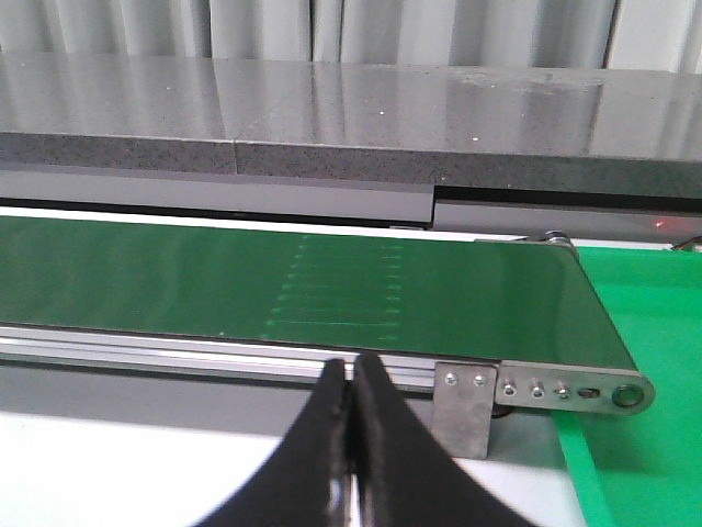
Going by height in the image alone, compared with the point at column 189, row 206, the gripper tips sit lower.
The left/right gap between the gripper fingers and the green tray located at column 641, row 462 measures 0.169 m right.
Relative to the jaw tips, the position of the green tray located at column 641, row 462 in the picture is lower.
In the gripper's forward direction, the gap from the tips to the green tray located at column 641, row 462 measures 0.161 m.
